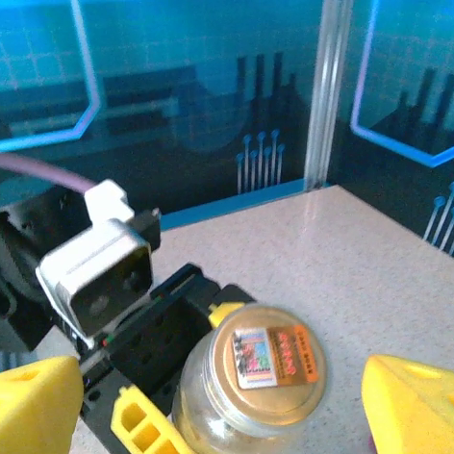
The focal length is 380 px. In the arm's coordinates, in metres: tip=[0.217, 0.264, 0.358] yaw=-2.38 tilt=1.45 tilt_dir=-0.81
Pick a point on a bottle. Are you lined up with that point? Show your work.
Bottle: at (243, 423)
Spot straight below the gripper: (222, 418)
Offset right in the image ≈ 0.006 m
Offset up in the image ≈ 0.001 m
Image right, in the arm's axes = (cos(yaw), sin(yaw)) = (cos(-2.38), sin(-2.38)) = (-0.724, -0.690)
Image up, in the arm's axes = (-sin(yaw), cos(yaw)) = (0.690, -0.724)
Move = offset right × image right + offset up × image up = 0.006 × (-0.724, -0.690) + 0.001 × (0.690, -0.724) = (-0.004, -0.005) m
Goal = tip + move = (0.217, 0.264) + (-0.004, -0.005) = (0.213, 0.259) m
Length of the move = √((-0.004)² + (-0.005)²) = 0.006 m
Lined up (within 0.02 m)? 0.006 < 0.02, so yes
